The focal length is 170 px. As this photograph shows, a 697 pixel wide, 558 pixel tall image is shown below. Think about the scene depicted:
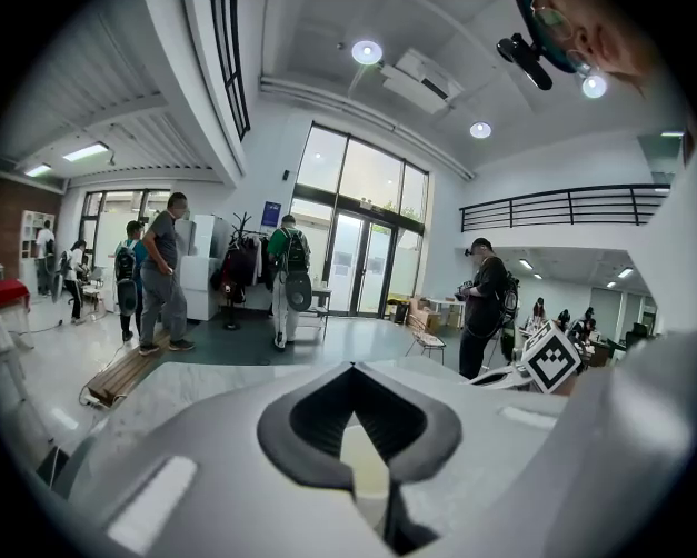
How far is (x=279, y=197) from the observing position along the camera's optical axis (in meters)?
2.844

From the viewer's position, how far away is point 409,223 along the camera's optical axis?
4098 millimetres

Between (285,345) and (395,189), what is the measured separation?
13.810 ft

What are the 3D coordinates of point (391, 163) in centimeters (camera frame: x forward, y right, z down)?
(384.7, 113.7, -303.8)

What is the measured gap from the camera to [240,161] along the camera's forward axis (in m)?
2.115

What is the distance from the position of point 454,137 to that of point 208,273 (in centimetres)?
668.3

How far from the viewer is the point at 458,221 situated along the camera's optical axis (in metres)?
4.387

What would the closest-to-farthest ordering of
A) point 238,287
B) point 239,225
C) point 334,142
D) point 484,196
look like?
point 238,287, point 239,225, point 334,142, point 484,196

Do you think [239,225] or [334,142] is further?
[334,142]

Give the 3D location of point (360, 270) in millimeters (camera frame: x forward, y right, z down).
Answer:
(3810, 278, -190)

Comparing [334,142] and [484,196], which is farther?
[484,196]

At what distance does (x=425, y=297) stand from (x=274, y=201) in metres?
4.042

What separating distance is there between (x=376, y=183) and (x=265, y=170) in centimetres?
251.0

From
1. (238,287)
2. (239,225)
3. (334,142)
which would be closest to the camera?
(238,287)

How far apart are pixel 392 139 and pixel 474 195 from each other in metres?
2.864

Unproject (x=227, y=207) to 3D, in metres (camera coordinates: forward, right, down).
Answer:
(2.518, -2.187, -1.298)

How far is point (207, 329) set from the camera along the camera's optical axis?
191.0 centimetres

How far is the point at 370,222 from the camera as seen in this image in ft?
12.421

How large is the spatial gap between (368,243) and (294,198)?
190.9cm

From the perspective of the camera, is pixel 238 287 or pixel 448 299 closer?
pixel 238 287

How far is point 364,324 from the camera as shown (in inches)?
139.24

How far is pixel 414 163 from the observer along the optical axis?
158.35 inches

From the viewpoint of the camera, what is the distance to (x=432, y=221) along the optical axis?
13.360ft
